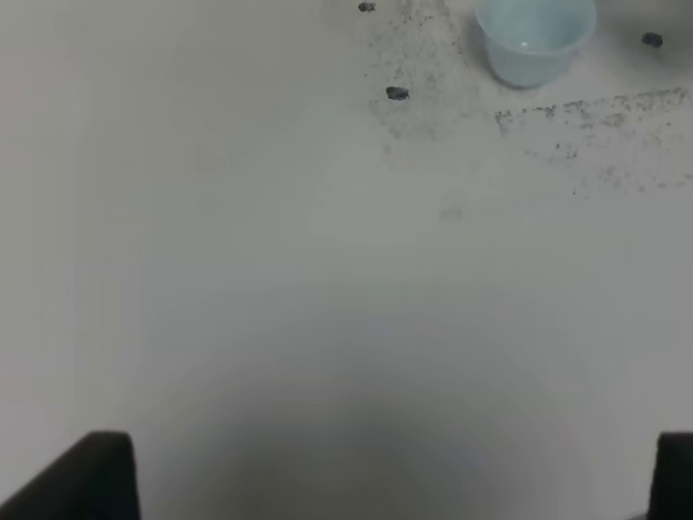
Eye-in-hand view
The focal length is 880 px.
What distance separates the scuffed strip at pixel (660, 141) from the camera?
approximately 41 cm
Which direction, left or right, aligns the end effector with the scuffed strip at pixel (660, 141)?
right
